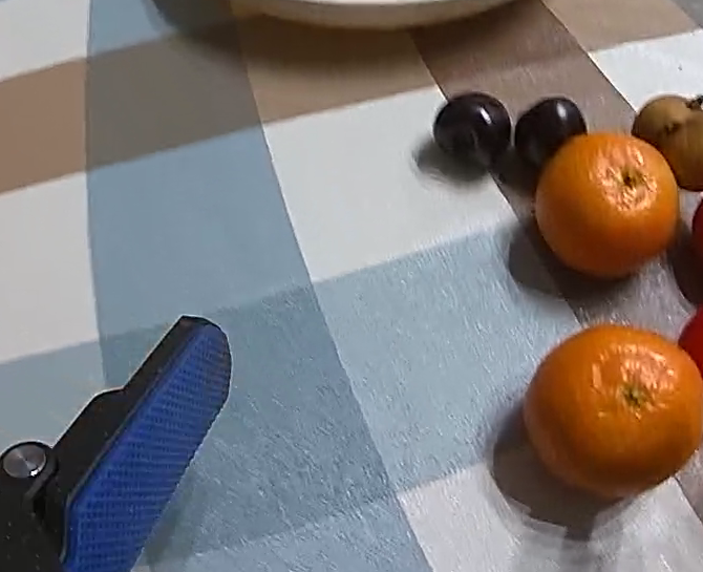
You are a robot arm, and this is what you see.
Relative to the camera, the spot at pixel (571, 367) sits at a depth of 5.6 in.
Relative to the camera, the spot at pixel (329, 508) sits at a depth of 6.3 in.
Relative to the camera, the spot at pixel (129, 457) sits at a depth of 3.4 in.
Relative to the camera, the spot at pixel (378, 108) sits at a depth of 8.9 in.
